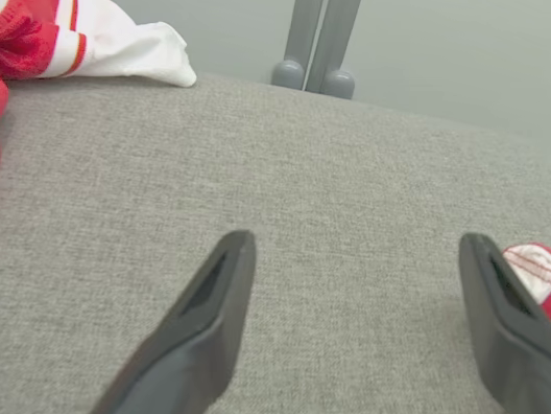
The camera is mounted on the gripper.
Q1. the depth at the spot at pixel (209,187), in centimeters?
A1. 23.2 cm

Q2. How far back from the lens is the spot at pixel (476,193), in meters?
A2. 0.271 m

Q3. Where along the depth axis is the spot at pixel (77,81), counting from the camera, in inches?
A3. 11.3 in

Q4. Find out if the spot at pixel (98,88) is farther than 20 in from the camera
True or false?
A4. False

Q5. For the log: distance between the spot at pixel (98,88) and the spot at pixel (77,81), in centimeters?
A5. 1.2 cm

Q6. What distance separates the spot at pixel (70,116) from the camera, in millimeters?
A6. 257 mm

